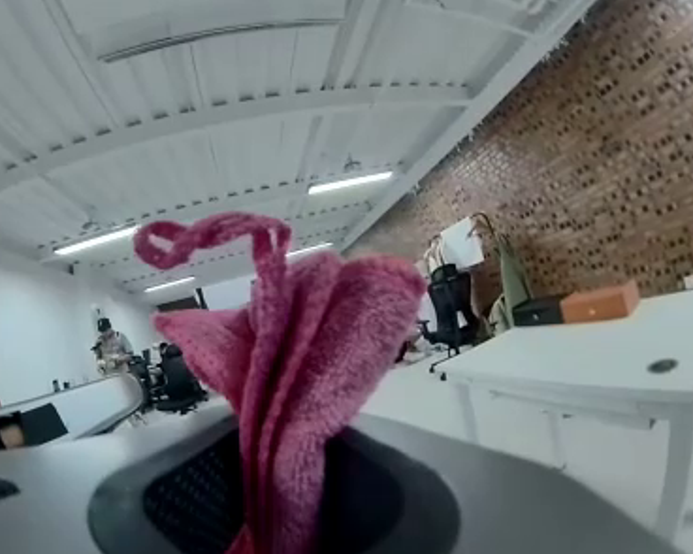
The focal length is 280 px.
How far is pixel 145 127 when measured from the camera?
1.804m

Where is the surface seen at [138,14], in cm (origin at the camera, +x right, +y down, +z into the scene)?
(-92.4, -130.3, 82.0)

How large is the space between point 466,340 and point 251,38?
3.283m

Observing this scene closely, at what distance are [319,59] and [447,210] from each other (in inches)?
102.74

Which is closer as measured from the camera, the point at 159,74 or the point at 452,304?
the point at 159,74

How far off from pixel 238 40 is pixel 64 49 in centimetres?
115.6

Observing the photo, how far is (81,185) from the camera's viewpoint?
80.96 inches

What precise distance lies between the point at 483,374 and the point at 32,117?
306.9 cm

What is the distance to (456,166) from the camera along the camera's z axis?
3.505m

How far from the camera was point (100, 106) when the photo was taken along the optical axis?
55.85 inches

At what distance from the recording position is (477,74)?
277.1 centimetres

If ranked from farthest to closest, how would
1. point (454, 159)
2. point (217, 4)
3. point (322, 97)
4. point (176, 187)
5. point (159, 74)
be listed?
point (454, 159) > point (176, 187) > point (322, 97) > point (159, 74) > point (217, 4)

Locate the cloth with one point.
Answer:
(304, 347)

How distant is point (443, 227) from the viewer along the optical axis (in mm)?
4054

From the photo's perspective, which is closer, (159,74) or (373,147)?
(159,74)

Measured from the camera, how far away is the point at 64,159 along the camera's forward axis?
1541 millimetres

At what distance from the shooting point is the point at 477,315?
317.1 centimetres

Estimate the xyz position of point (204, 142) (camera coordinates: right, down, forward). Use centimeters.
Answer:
(-135.1, -134.9, 239.3)
